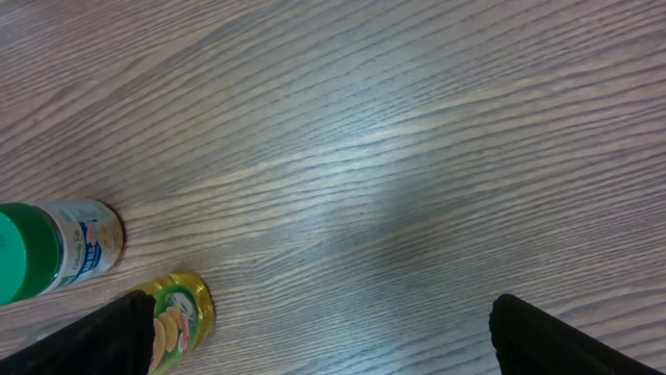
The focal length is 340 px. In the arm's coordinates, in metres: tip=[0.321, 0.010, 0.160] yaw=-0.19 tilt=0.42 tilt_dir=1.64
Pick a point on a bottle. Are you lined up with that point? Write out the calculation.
Bottle: at (60, 235)
Spot straight below the gripper: (355, 226)
Offset right in the picture ≈ -0.199 m
Offset up in the picture ≈ -0.004 m
Picture right, in the arm's axes = (cos(yaw), sin(yaw)) = (cos(-0.19), sin(-0.19)) = (0.982, -0.189)
Picture up, in the arm's axes = (-sin(yaw), cos(yaw)) = (0.189, 0.982)
Move = offset right × picture right + offset up × picture up = -0.199 × (0.982, -0.189) + (-0.004) × (0.189, 0.982) = (-0.196, 0.034) m
New position = tip + move = (0.321, 0.010) + (-0.196, 0.034) = (0.125, 0.044) m
Length of the move = √((-0.196)² + 0.034²) = 0.199 m
Lined up (within 0.02 m)? 0.199 ≥ 0.02, so no
